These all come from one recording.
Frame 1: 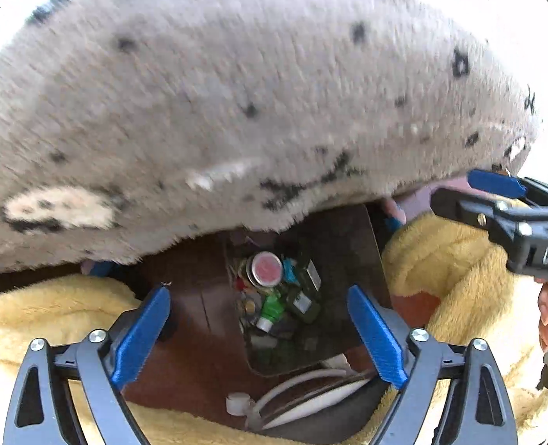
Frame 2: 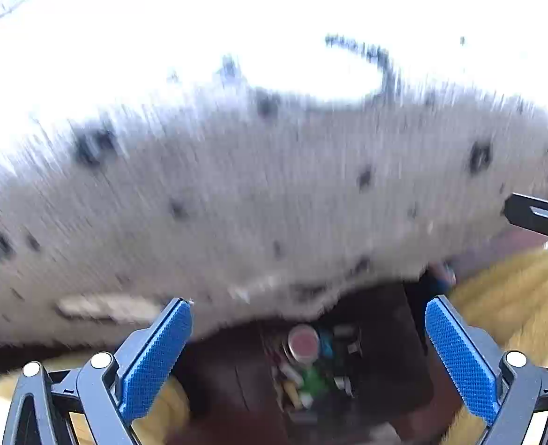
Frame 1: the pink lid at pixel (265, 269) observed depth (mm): 430
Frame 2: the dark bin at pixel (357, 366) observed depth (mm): 469
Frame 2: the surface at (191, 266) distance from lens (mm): 172
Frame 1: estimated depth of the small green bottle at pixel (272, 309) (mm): 437
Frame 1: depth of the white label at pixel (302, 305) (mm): 441
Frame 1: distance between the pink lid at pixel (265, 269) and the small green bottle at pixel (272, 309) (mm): 82
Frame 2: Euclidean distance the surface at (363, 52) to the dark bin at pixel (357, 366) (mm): 498
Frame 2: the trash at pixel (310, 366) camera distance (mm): 476
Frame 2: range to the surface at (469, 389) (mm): 60
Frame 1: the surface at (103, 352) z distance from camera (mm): 58
